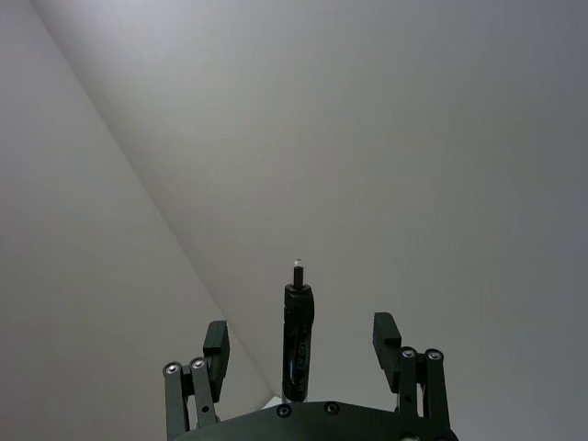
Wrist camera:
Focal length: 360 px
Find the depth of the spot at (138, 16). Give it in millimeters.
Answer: Depth: 520 mm.
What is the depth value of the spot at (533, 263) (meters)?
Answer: Close to 0.340 m.
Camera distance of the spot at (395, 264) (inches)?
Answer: 17.6 in from the camera.
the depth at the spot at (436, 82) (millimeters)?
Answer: Depth: 321 mm.
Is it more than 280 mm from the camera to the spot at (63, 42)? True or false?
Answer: true
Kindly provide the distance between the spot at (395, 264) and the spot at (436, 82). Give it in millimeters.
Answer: About 217 mm, straight-line.
